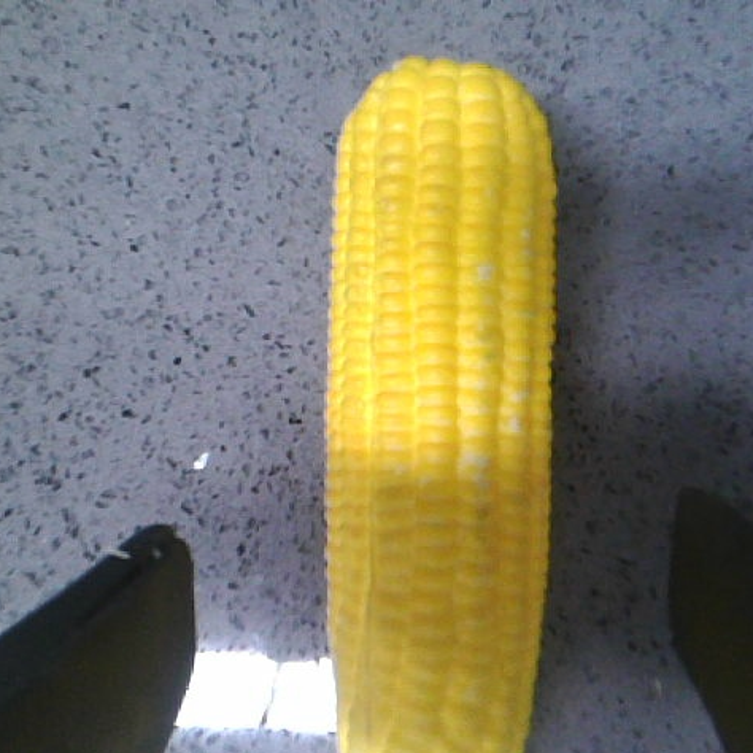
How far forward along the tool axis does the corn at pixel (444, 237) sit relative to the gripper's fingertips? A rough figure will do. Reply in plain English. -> Looks like 5 cm.
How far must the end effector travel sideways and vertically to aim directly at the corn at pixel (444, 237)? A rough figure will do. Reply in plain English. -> 0 cm right and 4 cm up.
